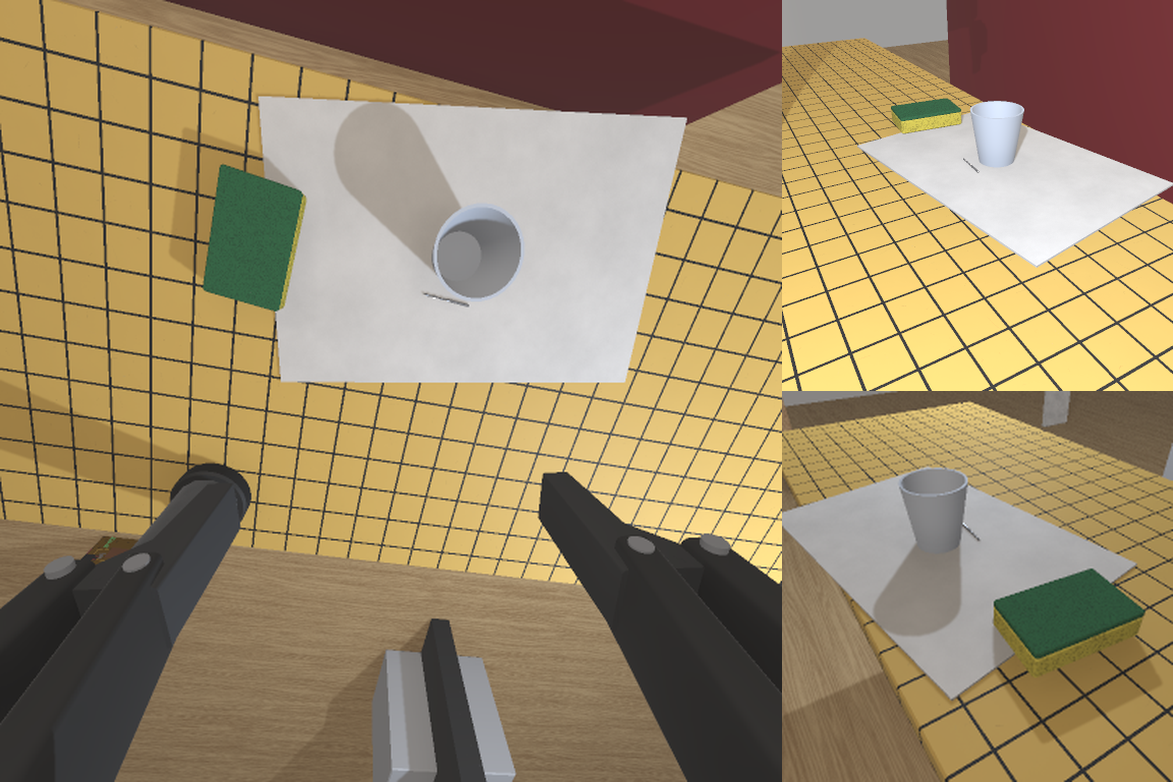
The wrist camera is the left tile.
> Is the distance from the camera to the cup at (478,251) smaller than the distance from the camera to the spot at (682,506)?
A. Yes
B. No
A
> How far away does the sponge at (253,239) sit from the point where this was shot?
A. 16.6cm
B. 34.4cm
B
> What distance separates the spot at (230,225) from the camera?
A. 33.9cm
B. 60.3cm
A
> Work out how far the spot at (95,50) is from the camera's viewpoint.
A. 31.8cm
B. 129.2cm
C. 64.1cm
A
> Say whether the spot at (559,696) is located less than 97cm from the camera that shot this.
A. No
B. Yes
A
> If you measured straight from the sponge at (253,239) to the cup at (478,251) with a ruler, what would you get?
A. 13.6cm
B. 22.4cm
B
